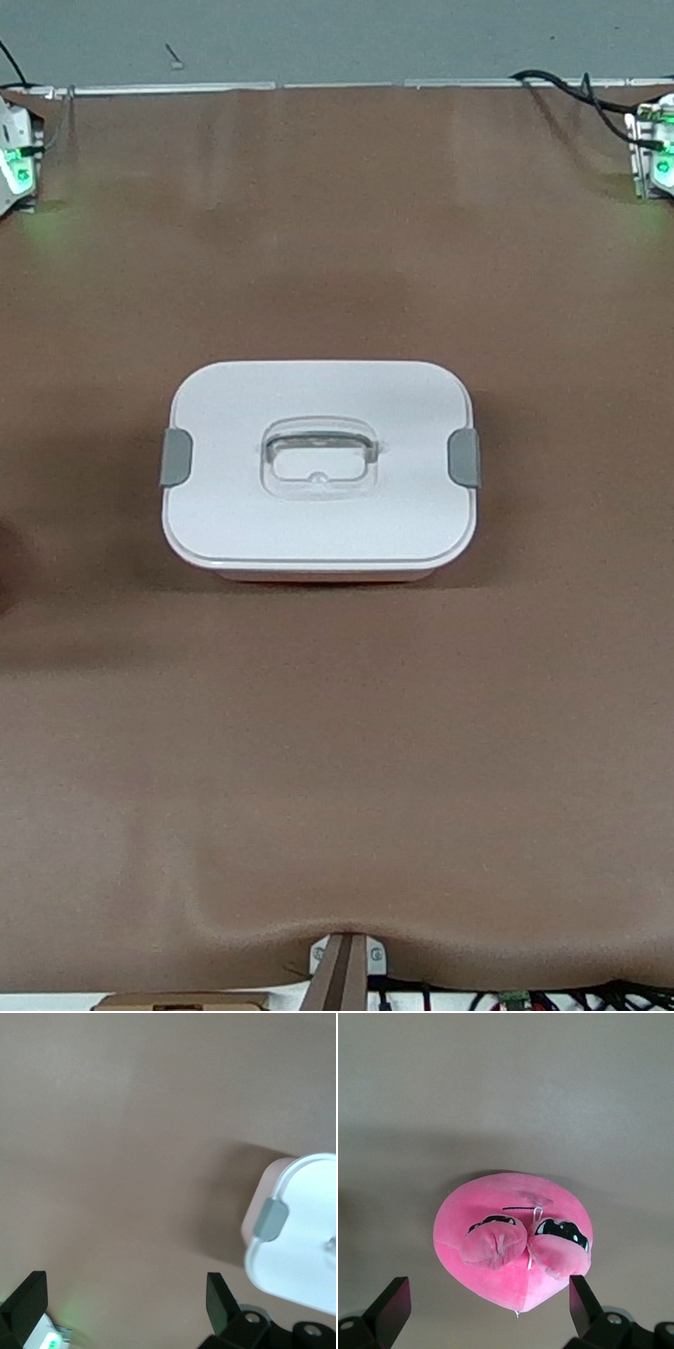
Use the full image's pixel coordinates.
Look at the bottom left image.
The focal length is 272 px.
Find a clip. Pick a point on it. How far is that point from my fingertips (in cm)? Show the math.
Where the fingertips would meet: pixel (126, 1286), depth: about 16.4 cm
Clip: pixel (271, 1220), depth: about 40.4 cm
Ahead = object depth - fingertip depth = 40.4 - 16.4 = 24.0 cm
Right of the fingertips: about 20.1 cm
Down from the fingertips: about -0.8 cm
Distance = sqrt(ahead^2 + right^2 + down^2) = sqrt(24.0^2 + 20.1^2 + (-0.8)^2) = 31.3 cm
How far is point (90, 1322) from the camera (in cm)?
66.7
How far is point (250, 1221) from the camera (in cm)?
50.1
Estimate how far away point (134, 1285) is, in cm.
63.1
